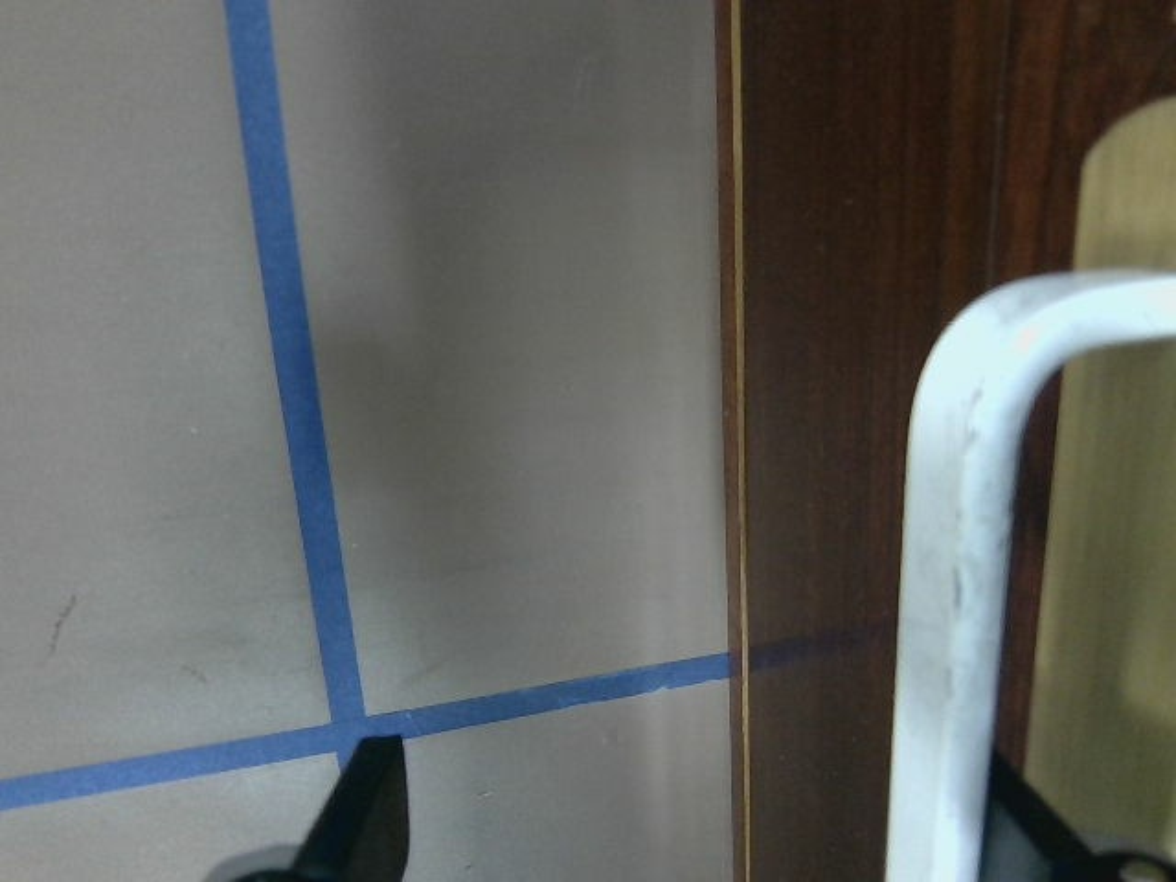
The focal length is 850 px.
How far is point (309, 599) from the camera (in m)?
0.247
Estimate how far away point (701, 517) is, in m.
0.273
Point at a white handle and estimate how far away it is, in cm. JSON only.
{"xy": [989, 362], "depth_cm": 10.2}
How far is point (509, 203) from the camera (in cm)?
23.3
